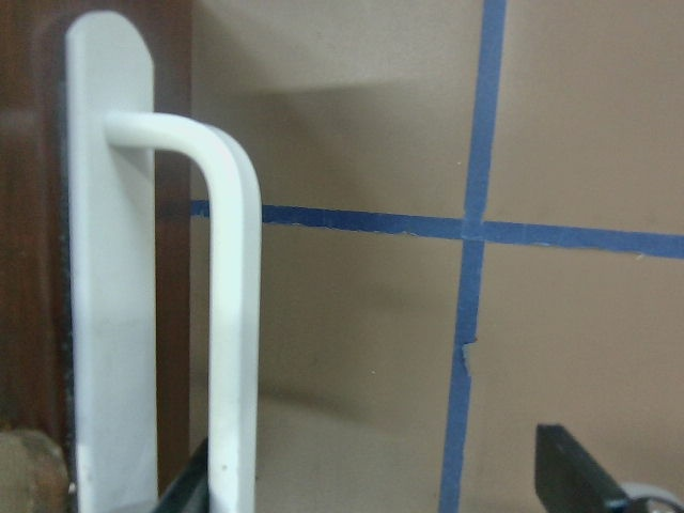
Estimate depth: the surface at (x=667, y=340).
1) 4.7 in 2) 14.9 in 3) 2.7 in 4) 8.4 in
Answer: 4
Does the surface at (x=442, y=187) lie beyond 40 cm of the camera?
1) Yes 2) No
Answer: 2
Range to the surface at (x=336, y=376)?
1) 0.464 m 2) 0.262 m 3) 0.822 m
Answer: 2
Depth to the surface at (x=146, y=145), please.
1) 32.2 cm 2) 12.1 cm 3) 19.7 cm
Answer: 2
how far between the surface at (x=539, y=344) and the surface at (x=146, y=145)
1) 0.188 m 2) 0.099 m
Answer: 1
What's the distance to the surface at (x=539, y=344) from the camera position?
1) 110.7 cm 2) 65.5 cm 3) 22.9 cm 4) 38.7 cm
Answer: 3
